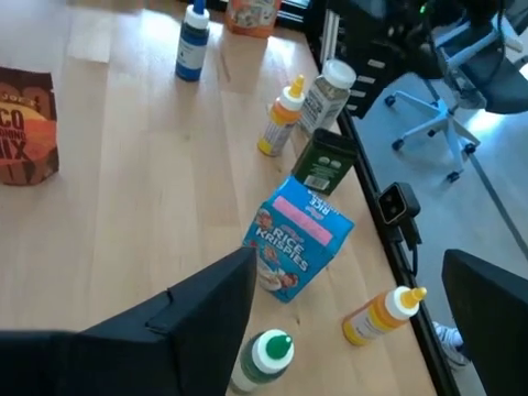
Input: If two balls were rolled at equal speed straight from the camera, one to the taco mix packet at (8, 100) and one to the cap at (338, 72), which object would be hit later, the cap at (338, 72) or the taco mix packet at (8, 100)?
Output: The cap.
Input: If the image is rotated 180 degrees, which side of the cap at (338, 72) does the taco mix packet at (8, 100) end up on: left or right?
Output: Right.
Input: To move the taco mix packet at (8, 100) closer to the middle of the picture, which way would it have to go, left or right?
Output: Right.
